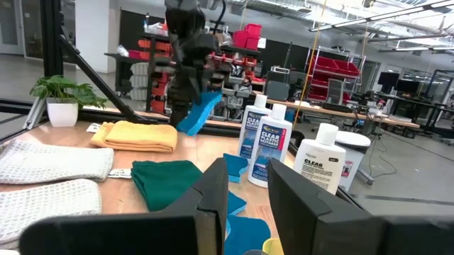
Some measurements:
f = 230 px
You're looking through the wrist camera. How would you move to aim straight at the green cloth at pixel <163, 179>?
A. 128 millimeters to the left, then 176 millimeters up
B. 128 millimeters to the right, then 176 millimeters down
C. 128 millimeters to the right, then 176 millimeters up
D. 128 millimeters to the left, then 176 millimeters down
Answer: D.
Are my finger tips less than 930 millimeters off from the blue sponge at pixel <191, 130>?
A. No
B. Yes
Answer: B.
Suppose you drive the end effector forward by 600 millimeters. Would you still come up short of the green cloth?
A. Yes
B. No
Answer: B.
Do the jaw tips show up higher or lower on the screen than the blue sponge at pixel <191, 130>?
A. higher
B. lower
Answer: B.
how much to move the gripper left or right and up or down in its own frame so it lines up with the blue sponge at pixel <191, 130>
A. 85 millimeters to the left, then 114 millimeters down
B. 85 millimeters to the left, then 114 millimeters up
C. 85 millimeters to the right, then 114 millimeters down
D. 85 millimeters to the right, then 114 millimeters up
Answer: A.
